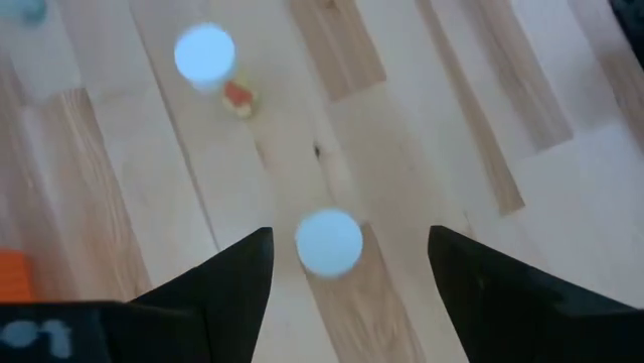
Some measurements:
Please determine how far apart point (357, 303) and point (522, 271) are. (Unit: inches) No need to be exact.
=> Around 5 inches.
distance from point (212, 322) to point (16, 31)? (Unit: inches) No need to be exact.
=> That's roughly 10 inches.
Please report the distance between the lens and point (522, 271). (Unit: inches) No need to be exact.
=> About 3 inches from the camera.
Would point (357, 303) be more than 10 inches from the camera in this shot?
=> no
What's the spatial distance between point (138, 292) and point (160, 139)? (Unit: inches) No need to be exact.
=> Around 4 inches, point to point.
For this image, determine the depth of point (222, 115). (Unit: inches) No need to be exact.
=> Point (222, 115) sits about 8 inches away.
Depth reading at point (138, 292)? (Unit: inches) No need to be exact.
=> Approximately 8 inches.
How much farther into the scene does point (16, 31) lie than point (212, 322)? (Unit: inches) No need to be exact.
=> 6 inches, approximately.
